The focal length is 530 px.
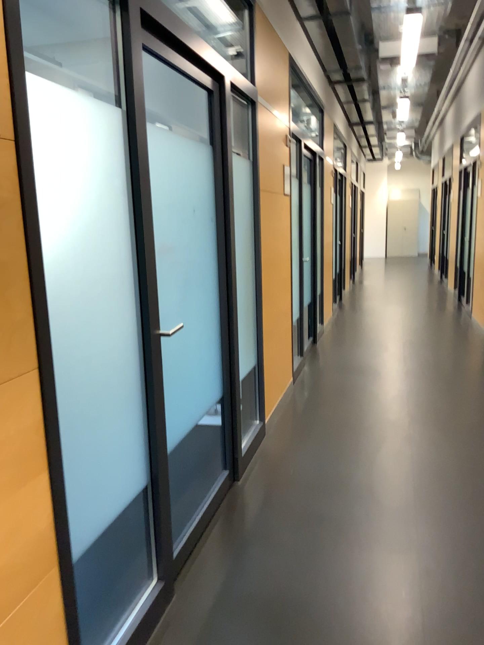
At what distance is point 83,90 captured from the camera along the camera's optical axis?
142 cm

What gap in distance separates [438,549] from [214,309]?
1.47m

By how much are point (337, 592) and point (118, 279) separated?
1422mm

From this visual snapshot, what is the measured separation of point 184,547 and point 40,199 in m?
1.64

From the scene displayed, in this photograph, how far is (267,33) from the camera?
3535mm

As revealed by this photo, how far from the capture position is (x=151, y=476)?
1.88 m

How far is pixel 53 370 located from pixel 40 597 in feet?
1.75

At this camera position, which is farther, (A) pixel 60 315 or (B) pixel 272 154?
(B) pixel 272 154

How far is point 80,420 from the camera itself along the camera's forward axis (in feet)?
4.74

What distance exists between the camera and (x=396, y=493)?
2.73 metres

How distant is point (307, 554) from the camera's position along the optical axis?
2264 mm

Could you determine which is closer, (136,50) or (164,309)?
(136,50)

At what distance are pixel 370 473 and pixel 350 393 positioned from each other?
1365 mm

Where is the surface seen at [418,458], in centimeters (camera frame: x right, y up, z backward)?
(102, -80, -311)

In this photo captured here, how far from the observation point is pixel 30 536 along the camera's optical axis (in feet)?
4.00

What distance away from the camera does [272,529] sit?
2459mm

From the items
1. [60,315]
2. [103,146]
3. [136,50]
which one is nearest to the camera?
[60,315]

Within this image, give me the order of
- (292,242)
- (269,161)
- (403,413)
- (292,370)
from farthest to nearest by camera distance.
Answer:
(292,370) > (292,242) > (403,413) > (269,161)

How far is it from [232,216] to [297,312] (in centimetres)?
209

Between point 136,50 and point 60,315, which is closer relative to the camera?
point 60,315

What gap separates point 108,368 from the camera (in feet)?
5.29

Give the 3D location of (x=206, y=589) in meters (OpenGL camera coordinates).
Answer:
(-0.14, -1.04, -2.06)

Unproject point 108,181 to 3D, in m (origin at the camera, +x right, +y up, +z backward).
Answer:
(-0.40, 0.41, -1.59)
